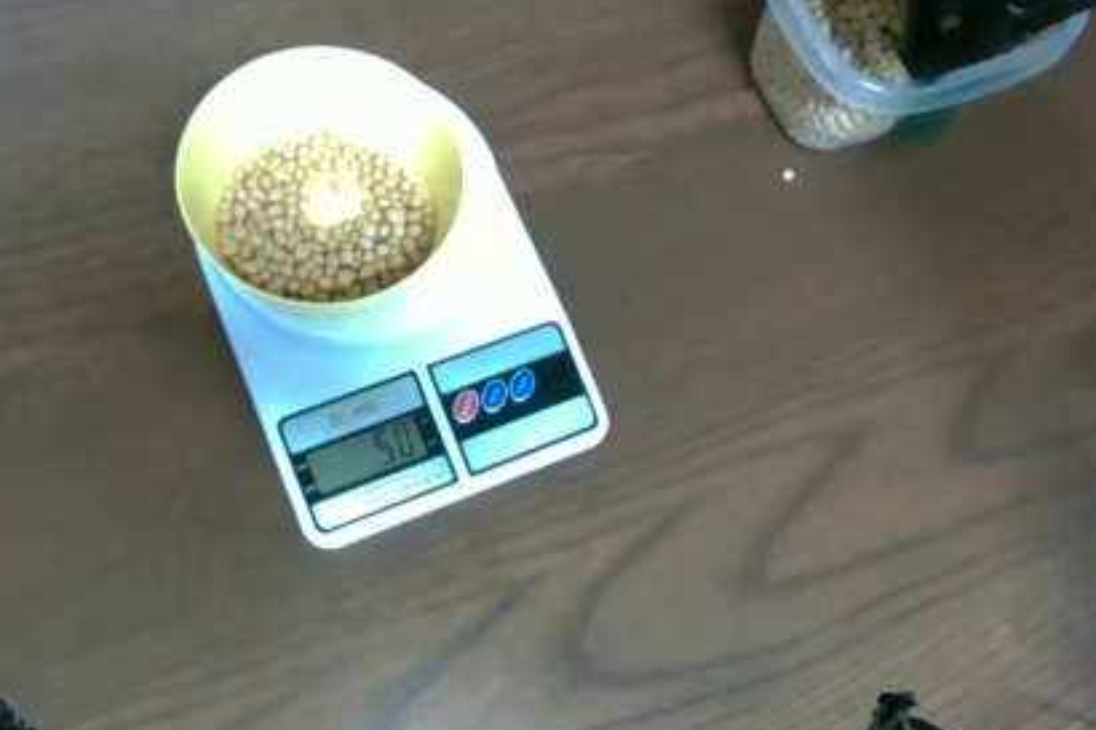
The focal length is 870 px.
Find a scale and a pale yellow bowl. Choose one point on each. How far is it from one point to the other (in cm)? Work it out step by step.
Scale: pixel (423, 394), depth ≈ 40.0 cm
Pale yellow bowl: pixel (308, 92), depth ≈ 37.9 cm
Gap in the image plane ≈ 14.0 cm
Depth gap = 40.0 − 37.9 = 2.1 cm
Total distance = √(gap in the image plane² + depth gap²) = √(14.0² + 2.1²) = 14.2 cm
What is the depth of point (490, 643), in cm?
39.3
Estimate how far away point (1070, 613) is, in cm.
42.6
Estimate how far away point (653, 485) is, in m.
0.42
